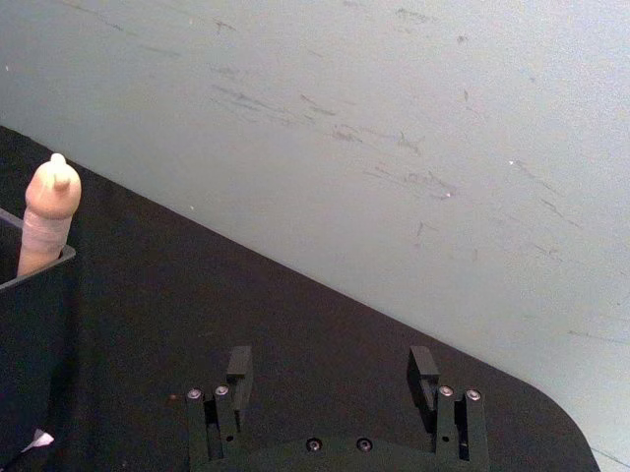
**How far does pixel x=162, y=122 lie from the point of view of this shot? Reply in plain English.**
From the viewpoint of this photo, pixel x=162, y=122 is 0.448 m away.

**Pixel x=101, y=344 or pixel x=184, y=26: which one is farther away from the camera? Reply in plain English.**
Between pixel x=101, y=344 and pixel x=184, y=26, the one lying at greater depth is pixel x=184, y=26.

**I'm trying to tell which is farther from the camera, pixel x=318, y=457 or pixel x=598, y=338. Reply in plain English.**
Comparing pixel x=318, y=457 with pixel x=598, y=338, the object at greater depth is pixel x=598, y=338.

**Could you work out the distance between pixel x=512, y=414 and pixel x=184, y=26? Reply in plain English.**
Measured in 3D, the distance from pixel x=512, y=414 to pixel x=184, y=26 is 0.510 m.

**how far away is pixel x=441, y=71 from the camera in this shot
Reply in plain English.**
From the viewpoint of this photo, pixel x=441, y=71 is 0.349 m away.

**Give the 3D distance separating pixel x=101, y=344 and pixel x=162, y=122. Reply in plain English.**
A straight line from pixel x=101, y=344 to pixel x=162, y=122 would be 0.270 m long.

